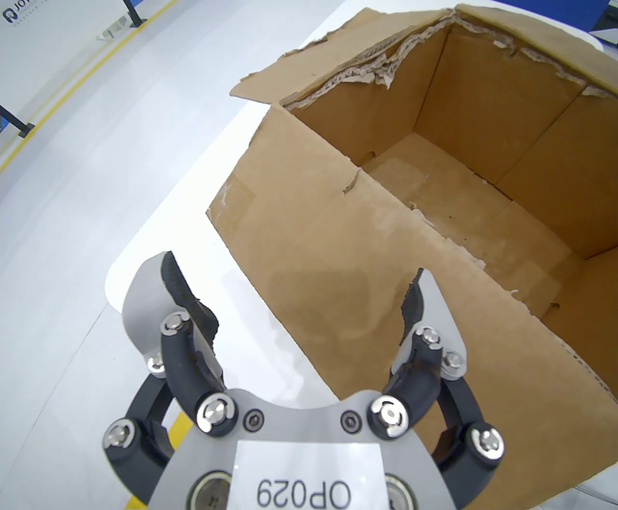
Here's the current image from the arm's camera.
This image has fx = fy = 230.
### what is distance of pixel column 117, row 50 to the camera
About 1910 mm.

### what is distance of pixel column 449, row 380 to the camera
About 71 mm.

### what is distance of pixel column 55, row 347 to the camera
About 977 mm.

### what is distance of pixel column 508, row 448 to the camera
About 105 mm.

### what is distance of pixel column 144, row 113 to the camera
About 1489 mm.

